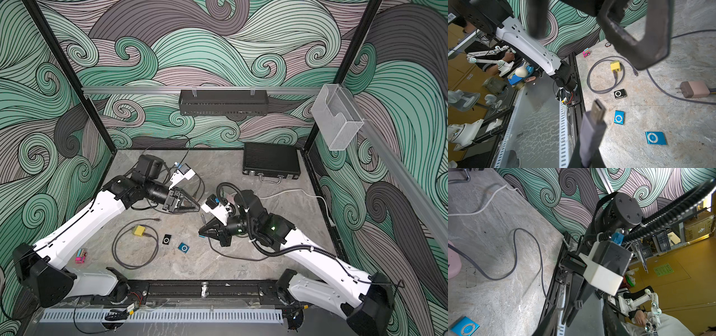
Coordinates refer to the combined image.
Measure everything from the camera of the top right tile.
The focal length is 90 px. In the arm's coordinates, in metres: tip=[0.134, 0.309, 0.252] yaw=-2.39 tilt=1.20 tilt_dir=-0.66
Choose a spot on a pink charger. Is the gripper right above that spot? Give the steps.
Pink charger: at (694, 89)
Spot straight below the gripper: (618, 157)
Offset right in the image ≈ 0.240 m
Offset up in the image ≈ 0.134 m
Image right, in the arm's axes = (cos(yaw), sin(yaw)) = (cos(-2.39), sin(-2.39)) = (-0.731, -0.683)
Image up, in the arm's axes = (-sin(yaw), cos(yaw)) = (0.683, -0.731)
Move = offset right × image right + offset up × image up = 0.240 × (-0.731, -0.683) + 0.134 × (0.683, -0.731) = (-0.084, -0.262) m
Target = tip + move = (0.134, 0.309) + (-0.084, -0.262) = (0.050, 0.047) m
Distance to move = √((-0.084)² + (-0.262)²) = 0.275 m
Lined up (within 0.02 m)? 0.275 ≥ 0.02, so no
